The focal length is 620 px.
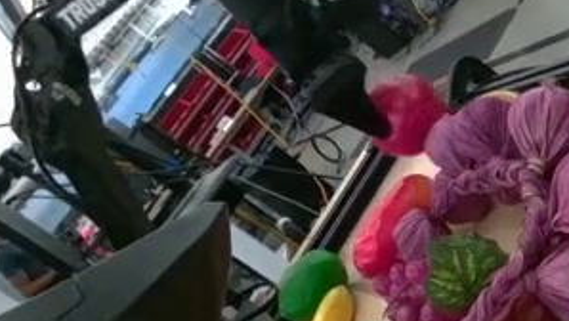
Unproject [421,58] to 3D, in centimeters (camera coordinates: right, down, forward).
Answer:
(76.8, -57.2, 340.7)

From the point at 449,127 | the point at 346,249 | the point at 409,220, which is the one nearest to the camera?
the point at 449,127

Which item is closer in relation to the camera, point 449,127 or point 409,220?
point 449,127

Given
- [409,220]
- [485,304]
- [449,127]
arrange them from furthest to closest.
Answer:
[409,220], [449,127], [485,304]

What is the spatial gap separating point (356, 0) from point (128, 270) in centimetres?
50.9

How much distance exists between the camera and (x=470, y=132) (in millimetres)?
430

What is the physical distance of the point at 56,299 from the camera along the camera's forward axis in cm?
7.5

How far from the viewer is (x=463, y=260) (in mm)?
387

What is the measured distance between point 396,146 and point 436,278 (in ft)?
0.766

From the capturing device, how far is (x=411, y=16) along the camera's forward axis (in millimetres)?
3450

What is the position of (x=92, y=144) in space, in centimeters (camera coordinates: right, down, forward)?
(-19.6, -1.8, 66.8)

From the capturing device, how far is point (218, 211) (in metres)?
0.103

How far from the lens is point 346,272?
677mm

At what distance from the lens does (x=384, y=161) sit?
815 mm

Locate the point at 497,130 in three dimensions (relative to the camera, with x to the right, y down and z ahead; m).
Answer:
(0.147, -0.020, 0.416)

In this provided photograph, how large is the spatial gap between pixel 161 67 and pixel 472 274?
3723 mm

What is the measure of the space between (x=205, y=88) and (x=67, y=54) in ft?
11.167

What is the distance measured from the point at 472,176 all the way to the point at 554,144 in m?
0.094

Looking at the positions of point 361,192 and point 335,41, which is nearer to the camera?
point 335,41

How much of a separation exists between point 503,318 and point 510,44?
250.4cm

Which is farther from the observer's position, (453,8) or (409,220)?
(453,8)

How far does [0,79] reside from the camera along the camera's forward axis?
3807mm

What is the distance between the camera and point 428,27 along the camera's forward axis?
3437 mm
